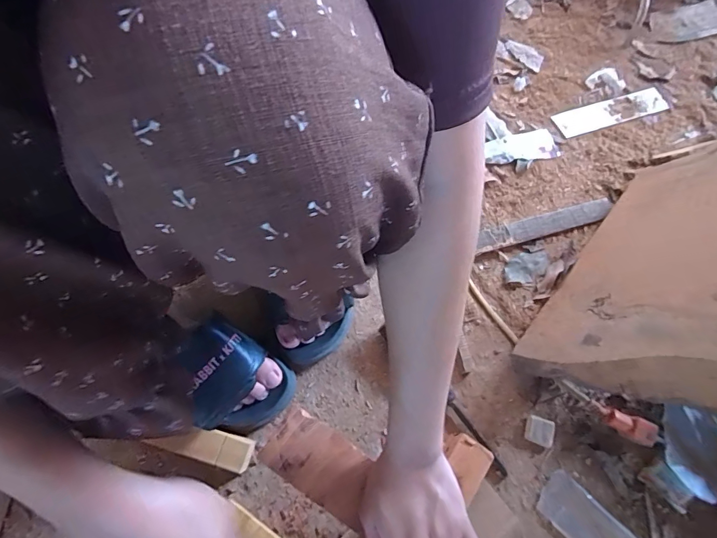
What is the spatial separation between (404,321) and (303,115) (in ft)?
0.681

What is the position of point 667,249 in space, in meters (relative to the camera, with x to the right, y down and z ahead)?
(0.369, -0.024, 0.484)

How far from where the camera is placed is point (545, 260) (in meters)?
0.597

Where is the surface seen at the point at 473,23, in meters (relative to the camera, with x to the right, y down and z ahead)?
(0.051, -0.109, 0.180)

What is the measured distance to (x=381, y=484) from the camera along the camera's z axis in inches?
13.72

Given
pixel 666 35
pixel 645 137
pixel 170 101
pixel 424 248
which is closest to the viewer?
pixel 170 101

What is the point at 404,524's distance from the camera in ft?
1.106

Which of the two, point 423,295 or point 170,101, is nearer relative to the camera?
point 170,101

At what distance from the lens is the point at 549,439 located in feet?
1.632

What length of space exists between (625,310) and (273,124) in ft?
1.527

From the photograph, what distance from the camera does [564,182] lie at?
0.664m

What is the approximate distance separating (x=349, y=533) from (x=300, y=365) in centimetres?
19.3

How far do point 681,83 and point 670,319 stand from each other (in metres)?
0.672

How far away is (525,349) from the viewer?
0.514 metres

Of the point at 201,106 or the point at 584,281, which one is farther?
the point at 584,281

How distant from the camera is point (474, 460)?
386mm

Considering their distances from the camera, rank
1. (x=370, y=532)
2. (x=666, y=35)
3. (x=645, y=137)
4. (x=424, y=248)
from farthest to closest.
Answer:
(x=666, y=35) > (x=645, y=137) > (x=370, y=532) > (x=424, y=248)

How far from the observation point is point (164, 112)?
0.307ft

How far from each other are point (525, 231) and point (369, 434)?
36.4 centimetres

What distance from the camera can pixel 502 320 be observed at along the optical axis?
1.845ft

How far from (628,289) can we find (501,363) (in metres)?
0.175

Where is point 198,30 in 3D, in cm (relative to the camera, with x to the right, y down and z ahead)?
(-3.6, -5.3, 9.1)
